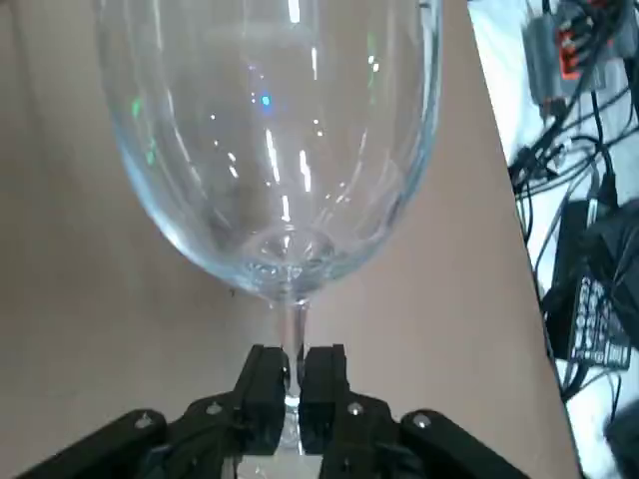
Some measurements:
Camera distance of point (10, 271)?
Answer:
Roughly 33 cm from the viewpoint.
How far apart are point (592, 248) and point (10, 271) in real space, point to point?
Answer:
approx 59 cm
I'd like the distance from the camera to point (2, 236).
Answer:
Looks like 33 cm.
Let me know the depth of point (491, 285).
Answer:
It's 42 cm away.
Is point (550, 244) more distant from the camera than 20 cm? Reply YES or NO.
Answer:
YES
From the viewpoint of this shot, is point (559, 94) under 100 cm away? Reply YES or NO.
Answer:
YES
